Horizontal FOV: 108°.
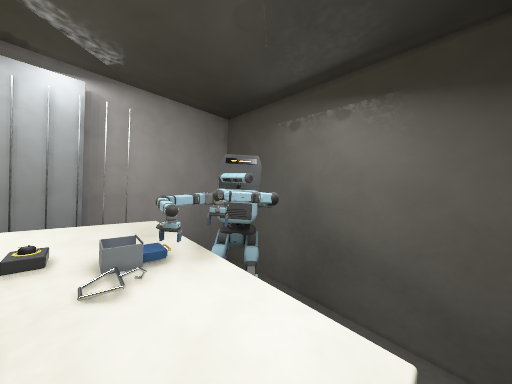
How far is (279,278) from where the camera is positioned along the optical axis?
2519mm

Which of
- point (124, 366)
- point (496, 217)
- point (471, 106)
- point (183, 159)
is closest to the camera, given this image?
point (124, 366)

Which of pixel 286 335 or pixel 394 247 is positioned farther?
pixel 394 247

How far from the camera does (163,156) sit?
272.7 centimetres

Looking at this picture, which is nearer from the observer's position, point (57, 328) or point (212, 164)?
point (57, 328)

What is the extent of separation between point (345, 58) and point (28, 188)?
3.20 metres

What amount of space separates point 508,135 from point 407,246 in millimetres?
960

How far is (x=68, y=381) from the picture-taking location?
0.39m

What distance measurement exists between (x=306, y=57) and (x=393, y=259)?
1.97 m

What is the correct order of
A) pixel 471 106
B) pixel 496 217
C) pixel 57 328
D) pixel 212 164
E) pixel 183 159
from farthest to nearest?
pixel 212 164 > pixel 183 159 > pixel 471 106 > pixel 496 217 > pixel 57 328

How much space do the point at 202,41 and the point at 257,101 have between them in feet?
3.83

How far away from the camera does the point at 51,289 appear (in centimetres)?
70.7

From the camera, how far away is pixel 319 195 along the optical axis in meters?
2.13

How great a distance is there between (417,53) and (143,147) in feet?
10.12

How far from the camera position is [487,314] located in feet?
4.08

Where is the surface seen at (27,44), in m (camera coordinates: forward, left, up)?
(1.751, 2.146, 1.386)

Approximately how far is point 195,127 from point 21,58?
1.79m

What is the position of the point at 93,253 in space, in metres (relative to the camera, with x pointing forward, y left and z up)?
(1.066, 0.929, -0.352)

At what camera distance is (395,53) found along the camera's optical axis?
1.61 m

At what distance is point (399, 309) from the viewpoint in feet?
5.18

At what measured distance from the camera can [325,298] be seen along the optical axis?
205.0 centimetres

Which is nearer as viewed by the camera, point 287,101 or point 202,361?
point 202,361

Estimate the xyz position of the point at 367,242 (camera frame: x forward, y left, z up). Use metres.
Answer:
(1.765, -1.056, -0.478)
